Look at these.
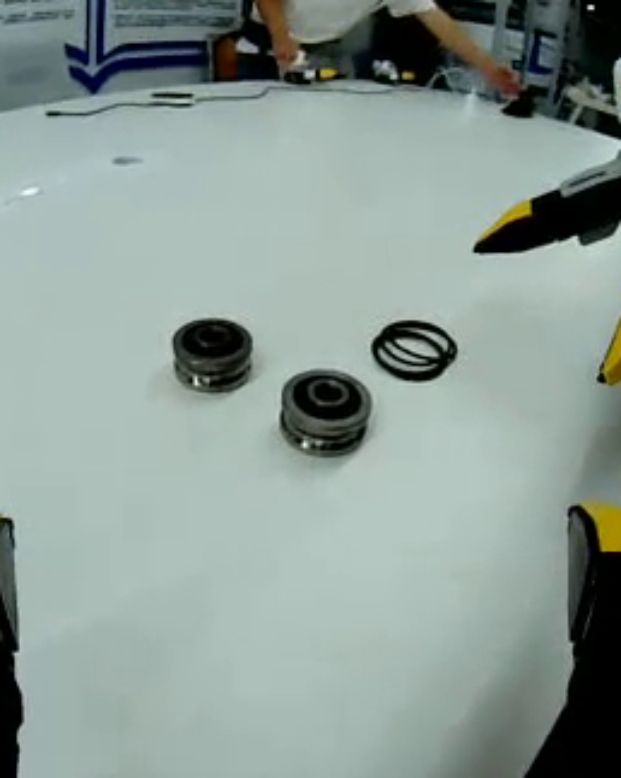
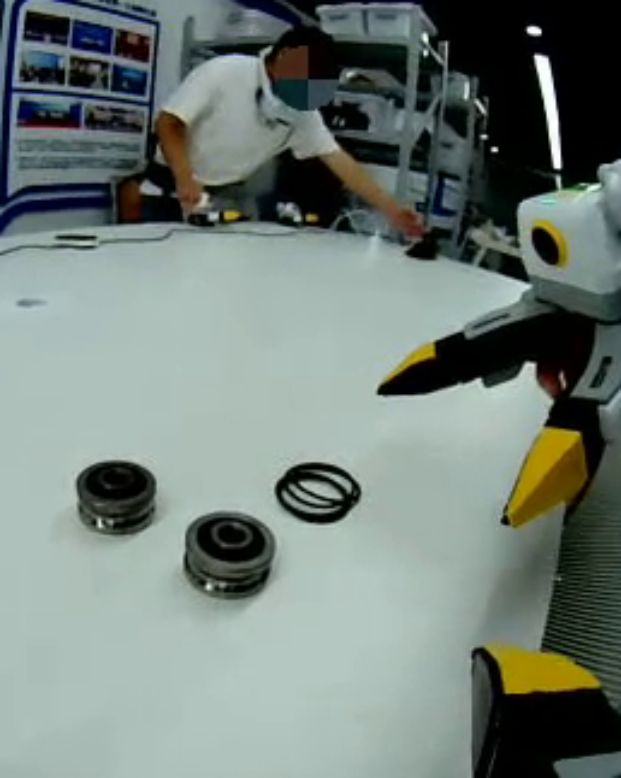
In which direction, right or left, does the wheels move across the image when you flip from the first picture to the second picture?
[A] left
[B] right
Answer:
A
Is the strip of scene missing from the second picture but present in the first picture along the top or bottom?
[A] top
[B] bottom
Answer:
B
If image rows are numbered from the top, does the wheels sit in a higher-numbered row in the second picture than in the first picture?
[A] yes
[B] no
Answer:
A
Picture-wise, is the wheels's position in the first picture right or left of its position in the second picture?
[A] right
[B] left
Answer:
A
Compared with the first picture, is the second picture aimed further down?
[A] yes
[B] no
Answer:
B
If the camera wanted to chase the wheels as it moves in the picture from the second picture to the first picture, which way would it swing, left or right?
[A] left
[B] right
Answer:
B
